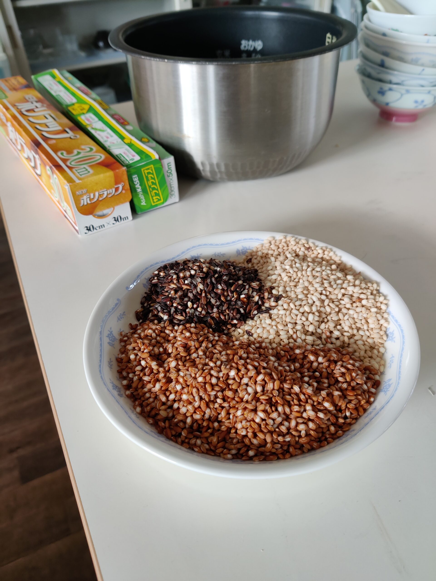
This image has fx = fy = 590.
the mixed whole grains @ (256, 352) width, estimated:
0.176 metres.
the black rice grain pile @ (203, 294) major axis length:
0.088 metres.
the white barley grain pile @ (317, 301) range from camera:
0.407 metres.
